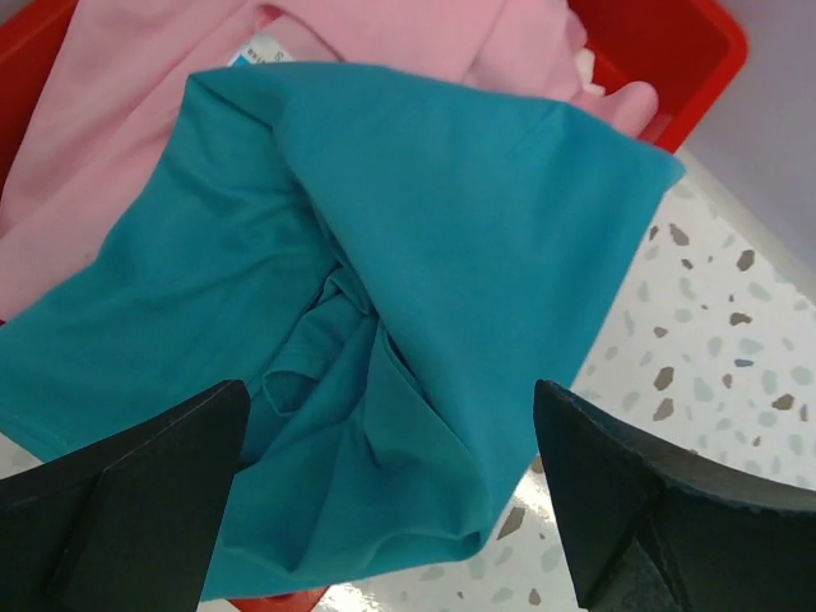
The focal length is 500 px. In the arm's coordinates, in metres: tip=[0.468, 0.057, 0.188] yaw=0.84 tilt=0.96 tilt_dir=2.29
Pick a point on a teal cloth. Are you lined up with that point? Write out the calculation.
Teal cloth: at (384, 247)
Where the gripper would land, going straight down: (371, 384)
Offset right in the picture ≈ 0.004 m
Offset up in the picture ≈ 0.054 m
Picture right, in the arm's axes = (cos(yaw), sin(yaw)) = (cos(0.84), sin(0.84)) = (0.667, 0.745)
Picture up, in the arm's axes = (-sin(yaw), cos(yaw)) = (-0.745, 0.667)
Move = offset right × picture right + offset up × picture up = 0.004 × (0.667, 0.745) + 0.054 × (-0.745, 0.667) = (-0.038, 0.039) m
Target = tip + move = (0.468, 0.057) + (-0.038, 0.039) = (0.430, 0.096) m
Distance to move = √((-0.038)² + 0.039²) = 0.054 m
Lined up (within 0.02 m)? 0.054 ≥ 0.02, so no
